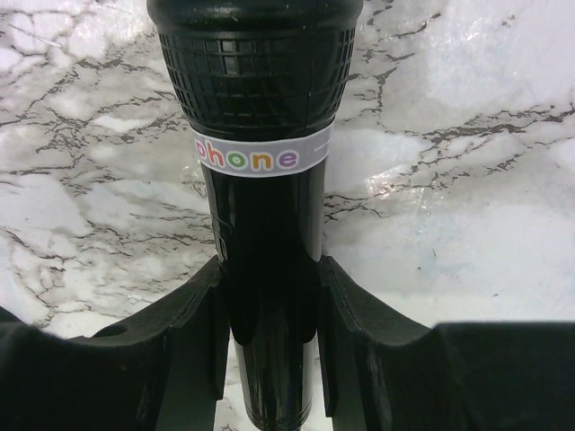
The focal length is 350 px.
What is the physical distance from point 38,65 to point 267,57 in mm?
105

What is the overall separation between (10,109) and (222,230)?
0.104 m

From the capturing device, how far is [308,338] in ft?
0.419

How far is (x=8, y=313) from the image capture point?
0.579 ft

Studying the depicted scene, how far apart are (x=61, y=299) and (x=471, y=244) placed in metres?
0.190

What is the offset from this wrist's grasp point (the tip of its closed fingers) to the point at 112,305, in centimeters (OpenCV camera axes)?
(-8.0, 2.3, 2.1)

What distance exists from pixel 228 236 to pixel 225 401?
13.9cm

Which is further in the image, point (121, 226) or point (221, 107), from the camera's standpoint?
point (121, 226)

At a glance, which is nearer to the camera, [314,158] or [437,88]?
[314,158]

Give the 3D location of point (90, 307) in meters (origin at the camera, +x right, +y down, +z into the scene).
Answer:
(-0.098, 0.044, 0.172)

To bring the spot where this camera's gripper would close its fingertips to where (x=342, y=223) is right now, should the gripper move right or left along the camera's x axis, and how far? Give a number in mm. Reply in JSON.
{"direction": "right", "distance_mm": 27}

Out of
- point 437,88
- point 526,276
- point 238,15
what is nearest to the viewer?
point 238,15

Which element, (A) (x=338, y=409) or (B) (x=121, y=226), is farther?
(B) (x=121, y=226)

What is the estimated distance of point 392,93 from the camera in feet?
0.398

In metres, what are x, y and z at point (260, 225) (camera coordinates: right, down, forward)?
(-0.008, 0.002, 0.092)

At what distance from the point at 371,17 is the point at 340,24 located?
49mm

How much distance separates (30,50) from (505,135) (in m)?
0.171

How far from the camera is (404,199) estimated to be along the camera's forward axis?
13.7 centimetres

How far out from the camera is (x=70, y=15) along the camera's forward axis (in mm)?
118

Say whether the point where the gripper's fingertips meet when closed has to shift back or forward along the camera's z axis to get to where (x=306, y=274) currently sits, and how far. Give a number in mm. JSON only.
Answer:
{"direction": "back", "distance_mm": 40}

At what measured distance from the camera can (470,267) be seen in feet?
0.485

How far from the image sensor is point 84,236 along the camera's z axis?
0.155 meters

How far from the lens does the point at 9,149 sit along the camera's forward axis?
140mm

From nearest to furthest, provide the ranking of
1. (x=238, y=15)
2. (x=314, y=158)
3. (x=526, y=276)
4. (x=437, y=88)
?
1. (x=238, y=15)
2. (x=314, y=158)
3. (x=437, y=88)
4. (x=526, y=276)

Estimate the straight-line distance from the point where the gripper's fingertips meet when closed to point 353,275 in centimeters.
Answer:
3.4

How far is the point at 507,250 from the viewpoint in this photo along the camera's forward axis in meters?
0.144

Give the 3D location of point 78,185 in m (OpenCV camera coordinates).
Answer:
(-0.087, -0.013, 0.144)
